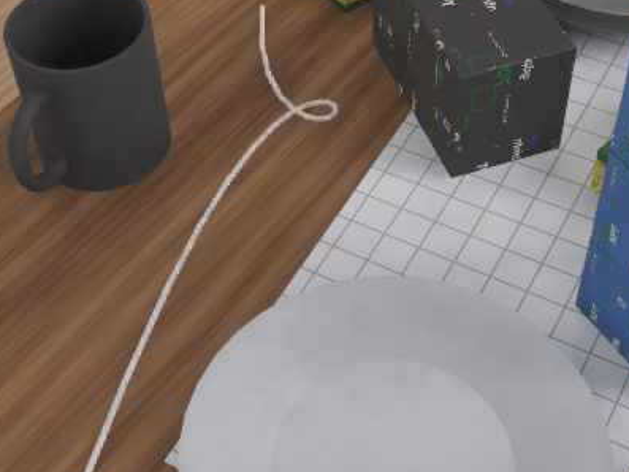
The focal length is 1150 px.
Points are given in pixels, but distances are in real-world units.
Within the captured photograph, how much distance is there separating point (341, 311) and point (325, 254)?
4.9cm

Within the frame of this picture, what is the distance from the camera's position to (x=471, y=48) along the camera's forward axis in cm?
60.7

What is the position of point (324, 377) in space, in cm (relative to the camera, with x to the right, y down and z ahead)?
(0.4, 6.9, 56.9)

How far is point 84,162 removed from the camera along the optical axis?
63.9 centimetres

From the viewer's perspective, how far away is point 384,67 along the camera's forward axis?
28.22 inches

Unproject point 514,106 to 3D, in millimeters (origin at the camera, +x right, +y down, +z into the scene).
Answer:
(108, -70, 625)

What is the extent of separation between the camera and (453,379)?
566mm

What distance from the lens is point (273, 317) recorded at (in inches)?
22.76

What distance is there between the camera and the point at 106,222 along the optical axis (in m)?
0.643

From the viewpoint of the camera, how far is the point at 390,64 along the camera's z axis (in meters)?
0.704

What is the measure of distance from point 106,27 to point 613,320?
0.326 meters

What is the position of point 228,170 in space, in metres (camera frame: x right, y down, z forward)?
(-0.050, -0.038, 0.665)

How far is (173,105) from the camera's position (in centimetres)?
70.1

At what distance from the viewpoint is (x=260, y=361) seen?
0.566 meters
